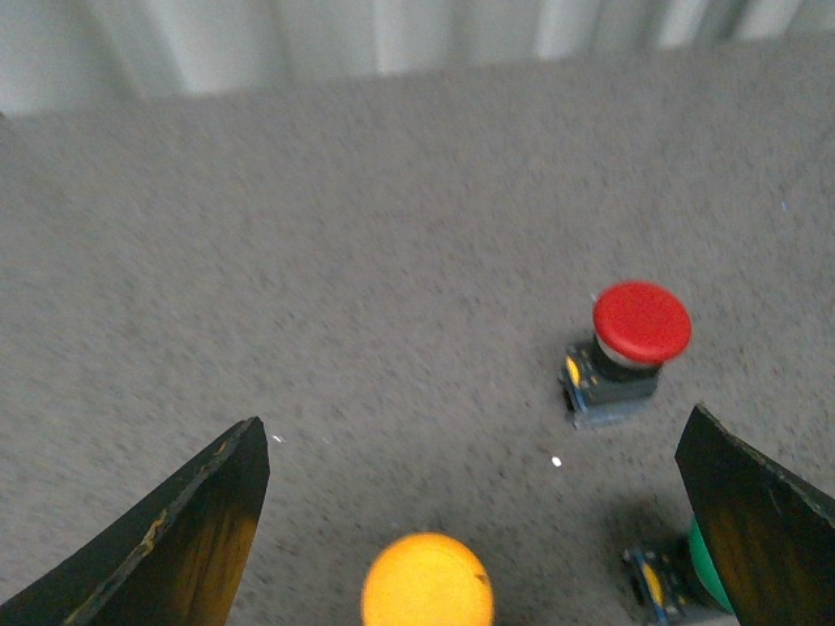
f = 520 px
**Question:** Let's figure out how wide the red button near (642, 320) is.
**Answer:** About 3.7 cm

